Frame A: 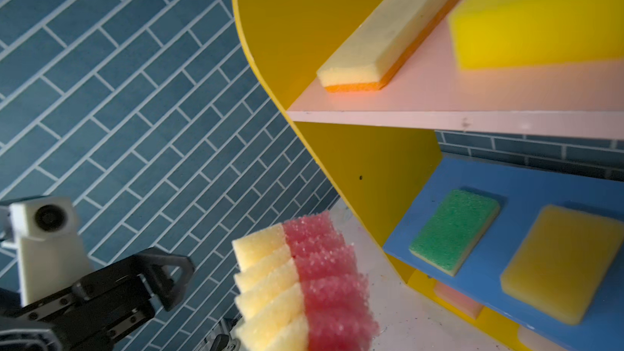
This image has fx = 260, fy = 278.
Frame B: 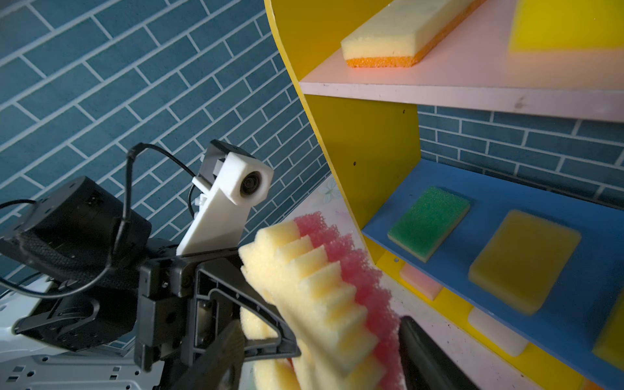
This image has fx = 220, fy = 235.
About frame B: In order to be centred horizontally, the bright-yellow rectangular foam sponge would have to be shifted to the left.
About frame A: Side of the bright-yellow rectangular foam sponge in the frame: right.
